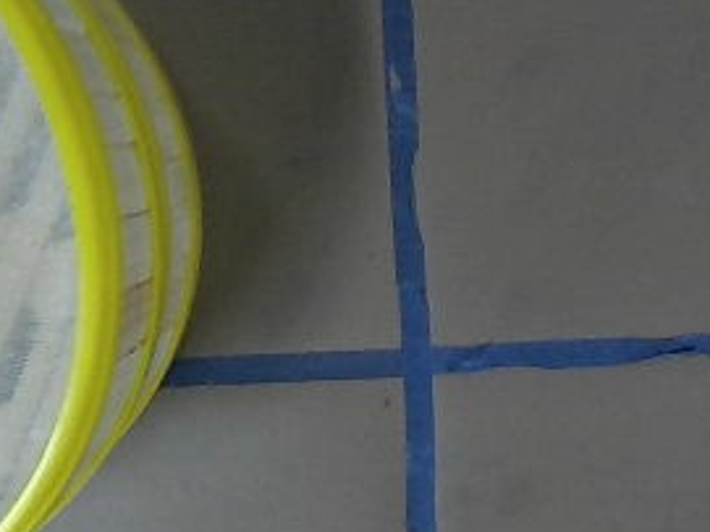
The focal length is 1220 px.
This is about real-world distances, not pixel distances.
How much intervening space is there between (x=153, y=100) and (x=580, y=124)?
0.137 metres

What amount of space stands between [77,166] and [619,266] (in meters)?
0.197

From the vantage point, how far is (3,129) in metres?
0.316

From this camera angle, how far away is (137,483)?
414mm

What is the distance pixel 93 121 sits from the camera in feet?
0.934

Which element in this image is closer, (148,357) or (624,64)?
(148,357)

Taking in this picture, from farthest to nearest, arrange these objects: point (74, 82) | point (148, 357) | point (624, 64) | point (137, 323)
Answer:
point (624, 64), point (148, 357), point (137, 323), point (74, 82)

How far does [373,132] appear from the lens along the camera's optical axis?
1.316 ft

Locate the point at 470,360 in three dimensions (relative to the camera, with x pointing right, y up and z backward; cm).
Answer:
(3.9, -3.2, -40.8)

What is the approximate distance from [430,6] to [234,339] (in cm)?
12.6

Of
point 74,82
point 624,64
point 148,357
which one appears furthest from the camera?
point 624,64

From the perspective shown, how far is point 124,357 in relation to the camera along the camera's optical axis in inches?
12.08

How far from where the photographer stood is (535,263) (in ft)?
1.326

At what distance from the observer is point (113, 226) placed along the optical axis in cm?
28.7

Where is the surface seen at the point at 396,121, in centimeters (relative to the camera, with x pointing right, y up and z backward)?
(1.4, 4.6, -40.1)

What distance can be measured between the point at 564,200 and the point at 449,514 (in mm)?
114

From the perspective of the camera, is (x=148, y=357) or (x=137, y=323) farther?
(x=148, y=357)

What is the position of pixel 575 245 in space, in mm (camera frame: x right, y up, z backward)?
(73, 7, -403)

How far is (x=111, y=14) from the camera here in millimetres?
364

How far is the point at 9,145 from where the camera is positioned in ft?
1.038

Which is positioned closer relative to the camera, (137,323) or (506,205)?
(137,323)

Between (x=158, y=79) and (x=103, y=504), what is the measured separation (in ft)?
0.471

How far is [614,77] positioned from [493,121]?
0.042 metres
